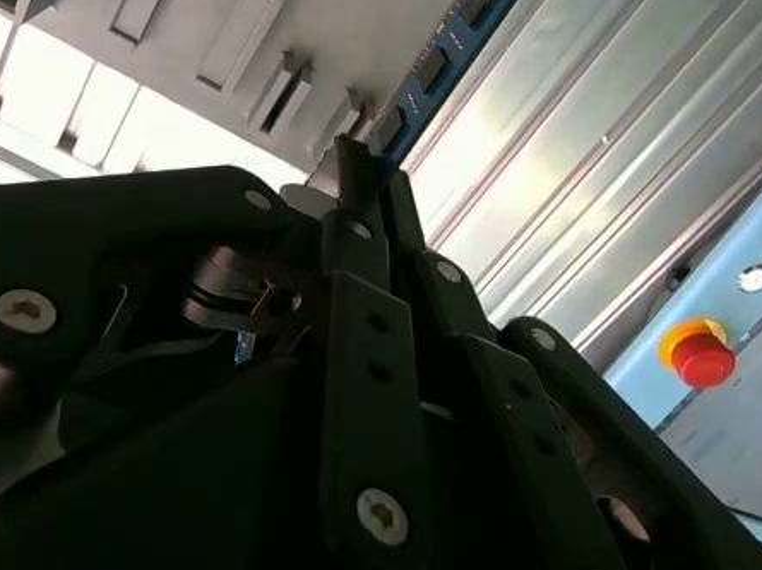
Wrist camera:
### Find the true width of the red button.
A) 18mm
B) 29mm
B

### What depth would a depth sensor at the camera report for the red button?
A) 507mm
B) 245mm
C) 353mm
C

